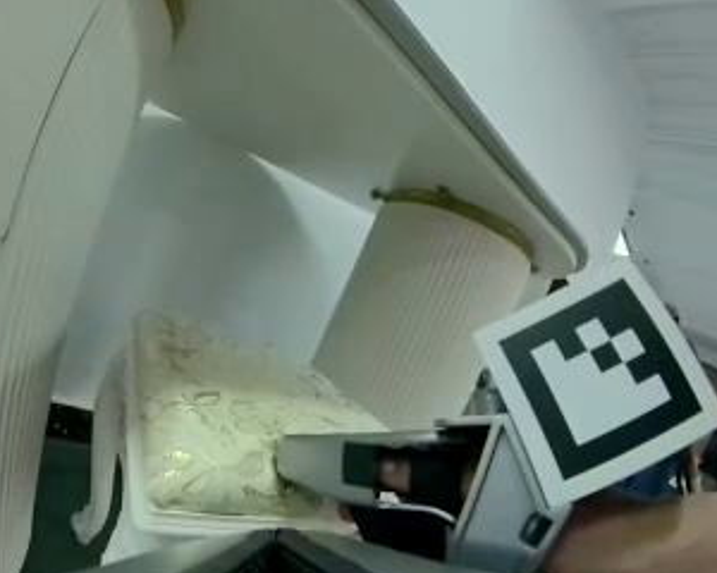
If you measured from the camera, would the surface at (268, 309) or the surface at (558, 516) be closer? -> The surface at (558, 516).
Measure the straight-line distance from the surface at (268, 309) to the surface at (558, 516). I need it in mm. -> Around 765 mm.
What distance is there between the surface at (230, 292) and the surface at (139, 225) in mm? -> Around 238 mm.
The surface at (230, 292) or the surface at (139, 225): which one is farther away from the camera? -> The surface at (230, 292).
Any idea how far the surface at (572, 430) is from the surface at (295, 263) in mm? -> Around 748 mm.
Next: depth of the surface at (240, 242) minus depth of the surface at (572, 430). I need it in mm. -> Around 628 mm.
